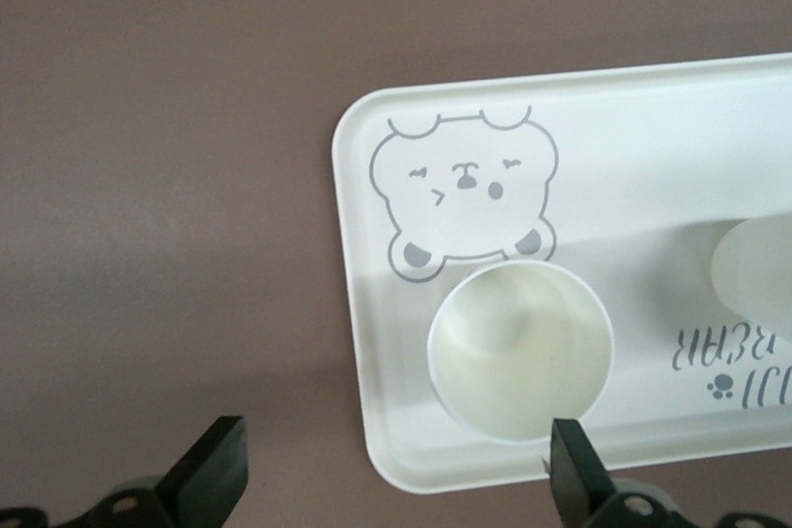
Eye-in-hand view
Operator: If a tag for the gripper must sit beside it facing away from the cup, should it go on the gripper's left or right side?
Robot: left
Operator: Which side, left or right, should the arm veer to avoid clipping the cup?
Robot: left
